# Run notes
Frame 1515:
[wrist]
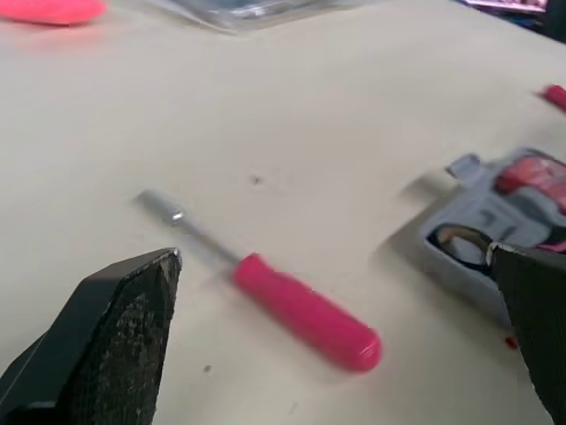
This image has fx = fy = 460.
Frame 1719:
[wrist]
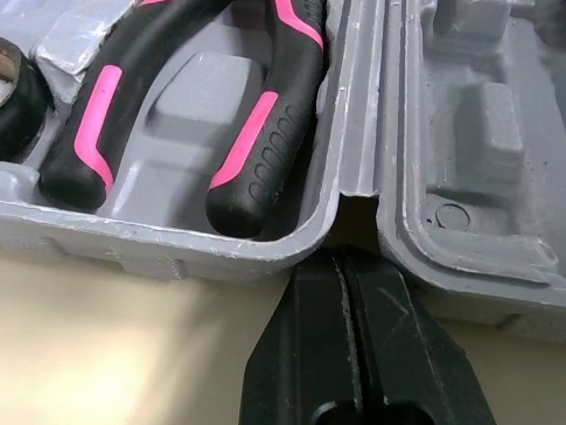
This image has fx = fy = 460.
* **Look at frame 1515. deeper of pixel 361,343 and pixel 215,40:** Pixel 215,40.
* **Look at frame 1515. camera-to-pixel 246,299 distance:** 24.5 cm.
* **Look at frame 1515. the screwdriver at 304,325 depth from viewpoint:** 22.4 cm.
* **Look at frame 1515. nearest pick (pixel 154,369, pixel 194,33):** Pixel 154,369.
